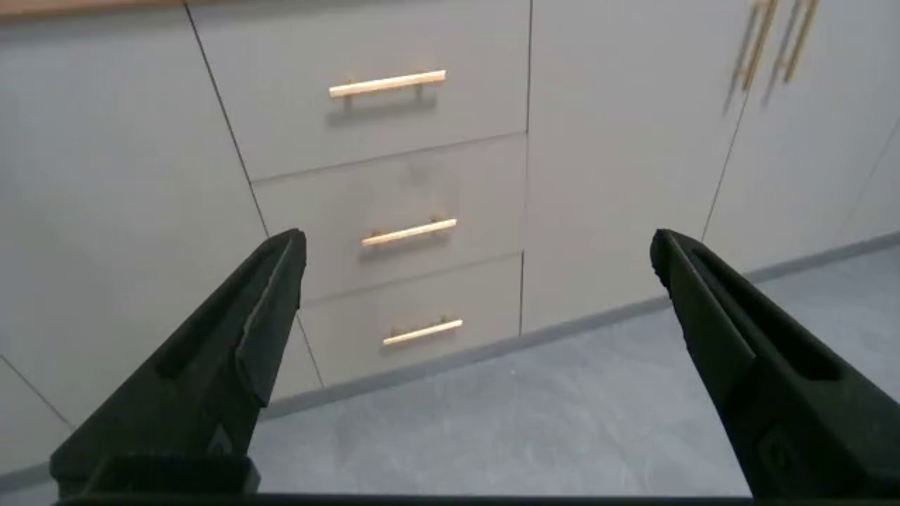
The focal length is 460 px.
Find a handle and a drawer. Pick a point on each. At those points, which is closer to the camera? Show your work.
Handle: at (426, 78), depth ≈ 57.8 cm
Drawer: at (288, 48), depth ≈ 52.2 cm
Depths: 52.2 < 57.8
Closer: drawer
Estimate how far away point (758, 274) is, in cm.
107.9
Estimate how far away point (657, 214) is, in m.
0.853
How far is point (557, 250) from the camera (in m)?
0.818
